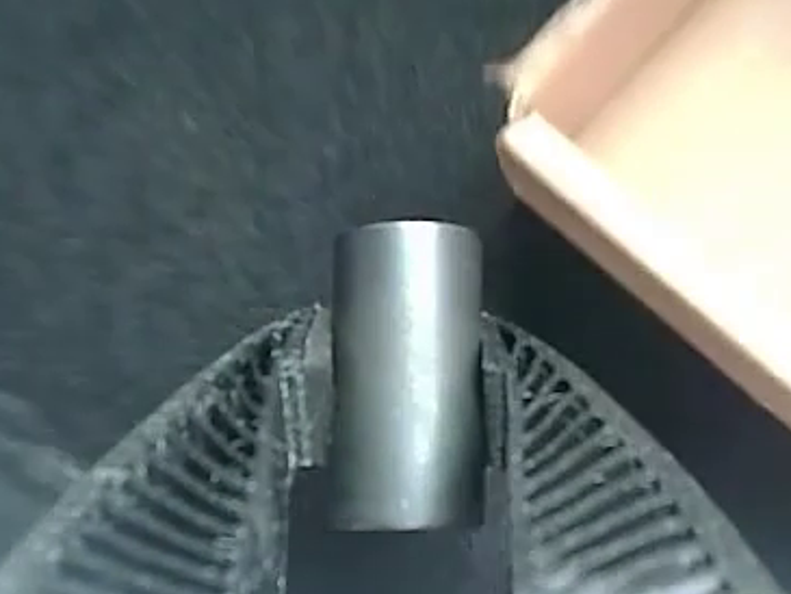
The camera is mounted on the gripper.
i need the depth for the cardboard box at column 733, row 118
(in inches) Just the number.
6.5
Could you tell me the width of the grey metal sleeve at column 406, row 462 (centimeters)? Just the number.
1.8
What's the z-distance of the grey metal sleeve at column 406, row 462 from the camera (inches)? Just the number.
4.7
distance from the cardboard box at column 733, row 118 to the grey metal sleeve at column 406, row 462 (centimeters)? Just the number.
8.4
